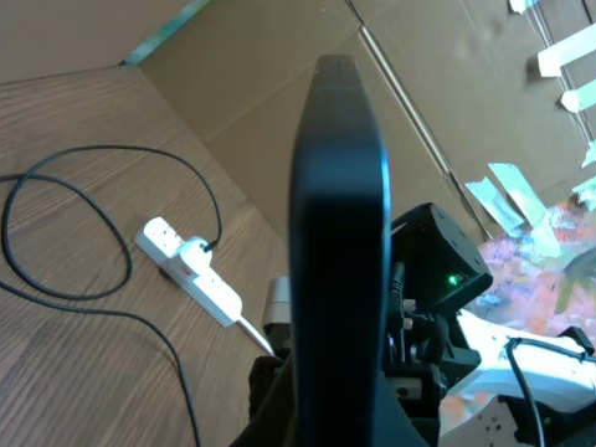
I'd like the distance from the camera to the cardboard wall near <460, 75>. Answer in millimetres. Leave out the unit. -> 836
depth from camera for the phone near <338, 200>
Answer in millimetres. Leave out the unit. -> 48
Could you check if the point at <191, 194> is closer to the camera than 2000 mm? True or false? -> True
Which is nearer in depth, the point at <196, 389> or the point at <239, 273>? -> point at <196, 389>
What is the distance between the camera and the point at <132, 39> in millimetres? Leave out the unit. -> 777
